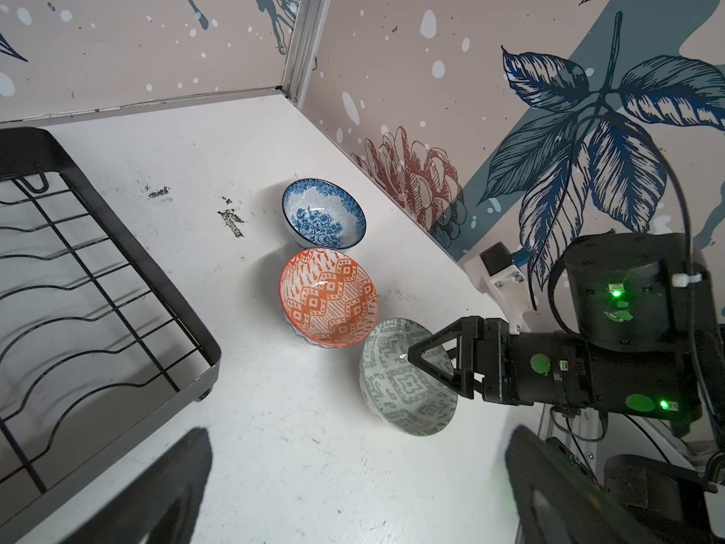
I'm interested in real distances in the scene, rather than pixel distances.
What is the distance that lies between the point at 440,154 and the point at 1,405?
1.995ft

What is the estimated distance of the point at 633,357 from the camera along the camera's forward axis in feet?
0.718

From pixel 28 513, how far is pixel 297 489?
0.179 meters

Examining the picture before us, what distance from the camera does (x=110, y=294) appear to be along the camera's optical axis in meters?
0.277

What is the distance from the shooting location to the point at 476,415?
407 mm

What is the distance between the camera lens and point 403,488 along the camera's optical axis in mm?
321

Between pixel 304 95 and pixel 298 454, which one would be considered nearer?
pixel 298 454

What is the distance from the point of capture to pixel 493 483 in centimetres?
36.7

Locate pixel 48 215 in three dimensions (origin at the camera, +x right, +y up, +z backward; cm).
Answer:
(-30.5, 5.1, -29.0)

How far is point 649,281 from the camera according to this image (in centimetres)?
19.0

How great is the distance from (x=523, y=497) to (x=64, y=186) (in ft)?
1.476

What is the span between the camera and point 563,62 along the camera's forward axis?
1.351ft

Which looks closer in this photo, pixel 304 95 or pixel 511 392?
pixel 511 392

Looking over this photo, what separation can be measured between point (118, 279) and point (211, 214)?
0.140 metres

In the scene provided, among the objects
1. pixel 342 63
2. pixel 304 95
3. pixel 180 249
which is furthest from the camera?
pixel 304 95

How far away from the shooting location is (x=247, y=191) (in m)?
0.444

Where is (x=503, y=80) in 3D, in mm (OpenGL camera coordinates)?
(211, 270, -458)

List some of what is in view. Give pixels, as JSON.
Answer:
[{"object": "dish rack", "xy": [149, 254]}]
